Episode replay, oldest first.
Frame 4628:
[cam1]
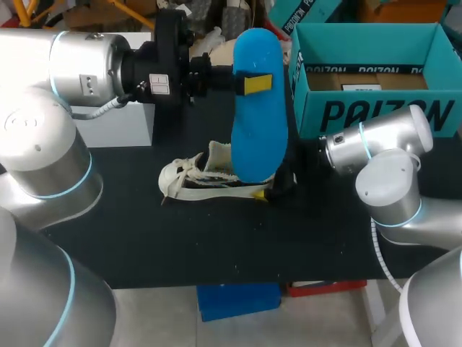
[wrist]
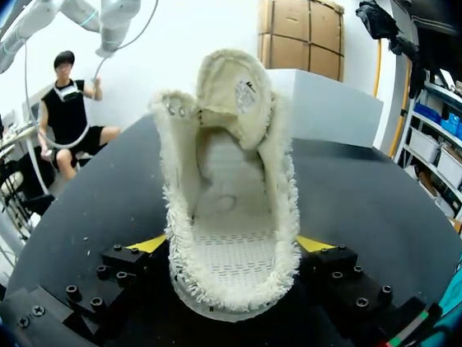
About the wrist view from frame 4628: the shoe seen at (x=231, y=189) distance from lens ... 138 mm
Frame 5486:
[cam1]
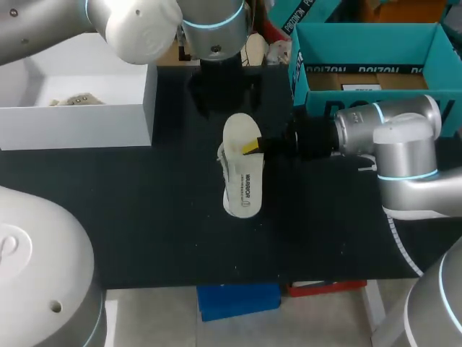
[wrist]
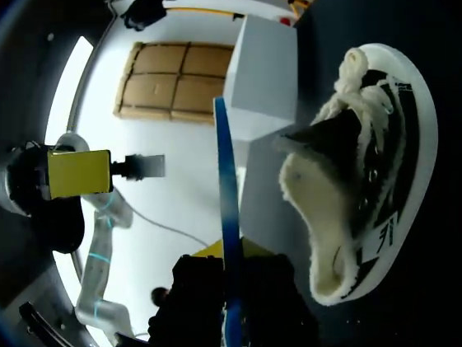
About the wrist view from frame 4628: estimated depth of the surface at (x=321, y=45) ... 1041 mm
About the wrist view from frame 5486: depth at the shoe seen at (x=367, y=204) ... 74 mm
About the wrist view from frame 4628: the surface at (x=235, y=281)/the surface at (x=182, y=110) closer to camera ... the surface at (x=235, y=281)
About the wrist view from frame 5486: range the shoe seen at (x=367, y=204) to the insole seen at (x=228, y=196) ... 77 mm
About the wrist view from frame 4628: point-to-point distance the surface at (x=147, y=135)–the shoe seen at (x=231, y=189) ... 266 mm
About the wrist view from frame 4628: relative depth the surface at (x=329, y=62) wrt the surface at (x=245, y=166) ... 963 mm
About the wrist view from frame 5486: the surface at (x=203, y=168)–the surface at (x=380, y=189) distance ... 1510 mm
